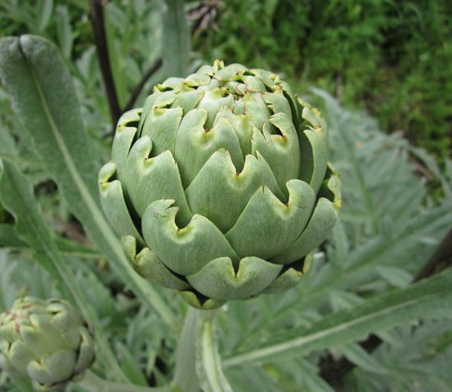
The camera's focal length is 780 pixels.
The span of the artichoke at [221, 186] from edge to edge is 100 millimetres.
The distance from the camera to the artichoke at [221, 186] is 311 millimetres.
